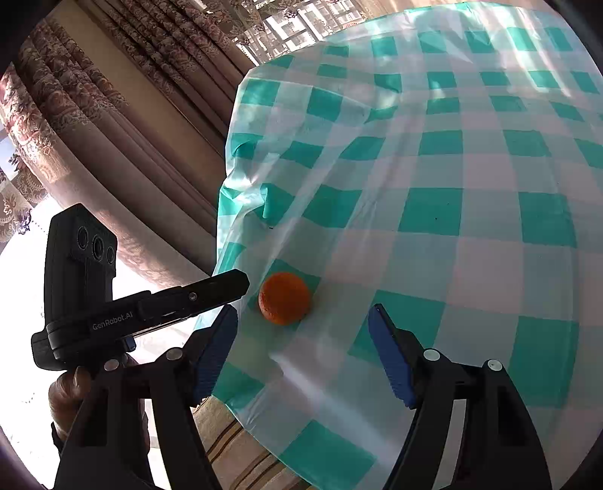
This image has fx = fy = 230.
**Question:** Next: depth of pixel (x=130, y=201) minus depth of pixel (x=184, y=298).
(a) 88.3 cm (b) 25.2 cm (c) 47.2 cm
**Answer:** b

**Question:** From this vantage point, how far off is pixel (x=256, y=56)?
(a) 82.1 cm (b) 474.6 cm (c) 147.4 cm (d) 264.5 cm
**Answer:** a

**Question:** Along the viewing direction, how far away is pixel (x=216, y=267)?
(a) 51.3 cm (b) 31.9 cm
**Answer:** b

**Question:** What depth does the camera see pixel (x=462, y=132) at?
(a) 21.2 cm (b) 4.9 cm (c) 10.2 cm (d) 44.0 cm
**Answer:** a

**Question:** What's the depth to pixel (x=147, y=221)?
(a) 41.2 cm (b) 7.6 cm (c) 23.4 cm (d) 13.3 cm
**Answer:** a

**Question:** Length of the straight line joining pixel (x=107, y=218) and pixel (x=256, y=56)?
(a) 55.3 cm (b) 191.8 cm (c) 103.0 cm (d) 357.1 cm
**Answer:** c

**Question:** How far back from the lens is pixel (x=107, y=218)?
(a) 31.6 cm (b) 55.3 cm
**Answer:** a

